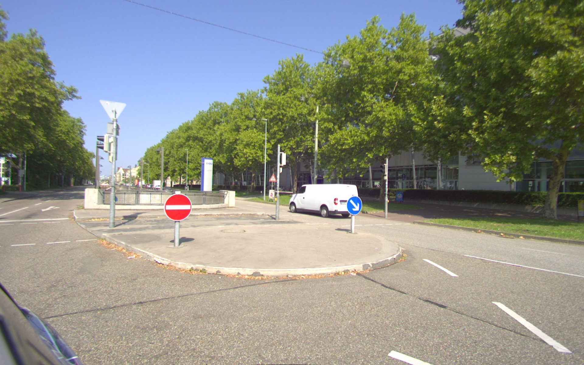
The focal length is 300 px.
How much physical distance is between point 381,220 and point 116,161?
1367cm

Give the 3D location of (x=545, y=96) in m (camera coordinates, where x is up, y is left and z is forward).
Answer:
(3.46, -10.85, 12.74)

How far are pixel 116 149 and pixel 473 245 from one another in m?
12.6

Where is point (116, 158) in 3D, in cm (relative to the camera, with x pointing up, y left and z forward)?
(79, 619, 1100)

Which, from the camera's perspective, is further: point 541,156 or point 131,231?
point 541,156

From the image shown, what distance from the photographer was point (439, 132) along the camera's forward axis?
17847mm

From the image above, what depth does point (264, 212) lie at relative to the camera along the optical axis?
67.0ft

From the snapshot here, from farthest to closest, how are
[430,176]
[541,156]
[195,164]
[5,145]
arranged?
1. [195,164]
2. [430,176]
3. [5,145]
4. [541,156]

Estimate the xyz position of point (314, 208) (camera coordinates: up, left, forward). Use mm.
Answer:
(-1531, -1603, 17850)

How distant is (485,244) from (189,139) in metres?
68.8

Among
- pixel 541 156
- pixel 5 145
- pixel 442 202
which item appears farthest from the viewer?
pixel 5 145

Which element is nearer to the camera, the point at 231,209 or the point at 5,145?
the point at 231,209

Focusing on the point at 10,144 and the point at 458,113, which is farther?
the point at 10,144

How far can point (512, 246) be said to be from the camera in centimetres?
966

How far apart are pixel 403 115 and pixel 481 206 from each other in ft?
37.1

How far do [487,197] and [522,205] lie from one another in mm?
2918

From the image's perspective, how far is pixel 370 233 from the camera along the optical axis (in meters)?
11.6

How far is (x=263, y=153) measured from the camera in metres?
35.4

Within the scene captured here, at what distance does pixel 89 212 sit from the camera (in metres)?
15.3

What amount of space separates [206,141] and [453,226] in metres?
48.6

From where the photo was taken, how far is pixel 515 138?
14.5m

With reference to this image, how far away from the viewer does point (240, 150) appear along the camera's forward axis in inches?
1519

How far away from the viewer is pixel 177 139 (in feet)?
241
